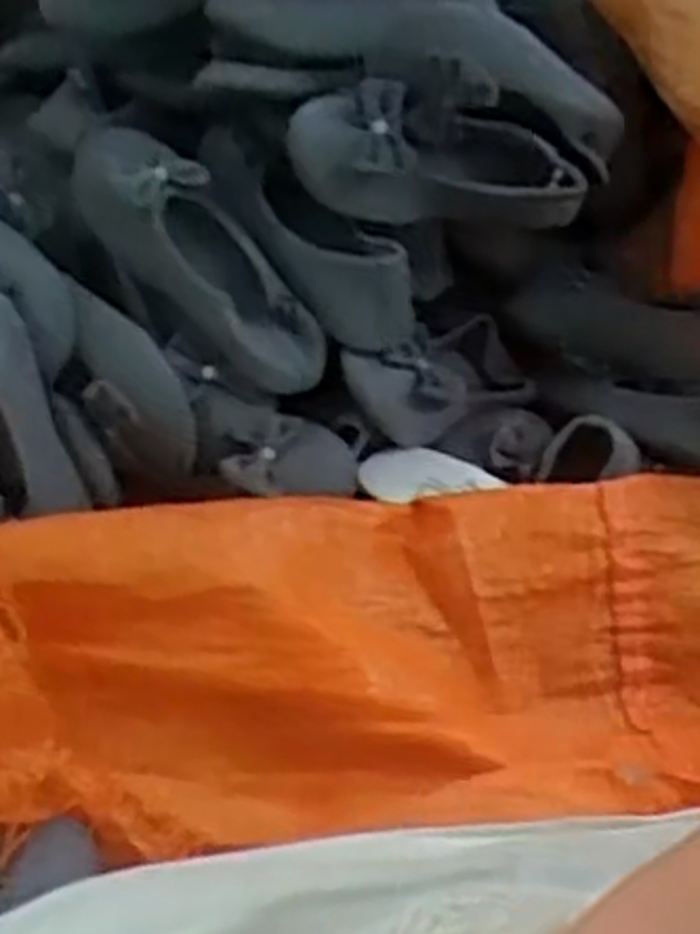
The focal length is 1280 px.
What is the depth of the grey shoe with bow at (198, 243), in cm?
97.1
